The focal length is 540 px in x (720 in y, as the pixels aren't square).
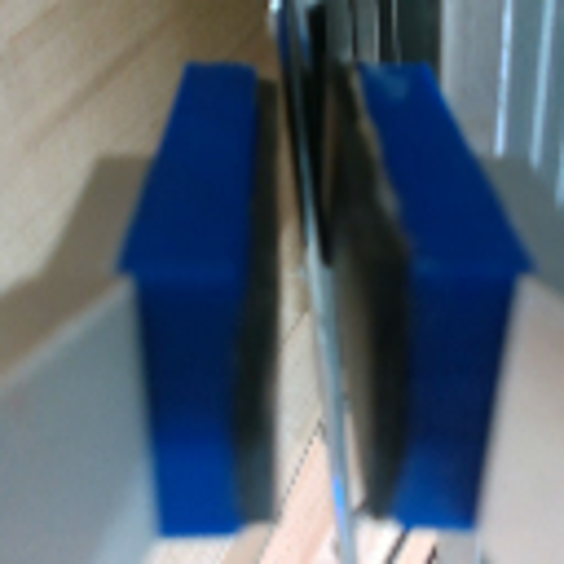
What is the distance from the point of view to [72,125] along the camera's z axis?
14.0 centimetres

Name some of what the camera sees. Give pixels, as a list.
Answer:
- oven tray handle (306, 134)

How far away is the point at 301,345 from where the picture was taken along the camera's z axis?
249 mm

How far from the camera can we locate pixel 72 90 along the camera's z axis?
0.138m
